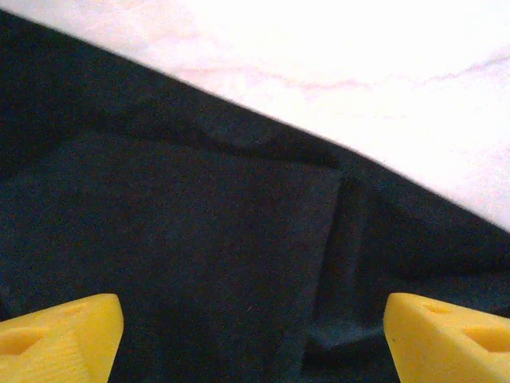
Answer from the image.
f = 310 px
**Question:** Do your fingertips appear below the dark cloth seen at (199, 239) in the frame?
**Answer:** yes

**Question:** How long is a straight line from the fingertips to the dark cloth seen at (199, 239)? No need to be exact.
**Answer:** ~4 cm

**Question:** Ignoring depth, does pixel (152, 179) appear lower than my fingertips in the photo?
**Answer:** no

